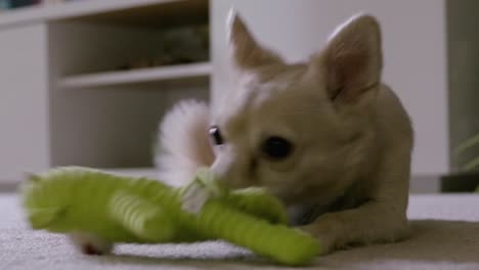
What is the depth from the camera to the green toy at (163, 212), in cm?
80.2
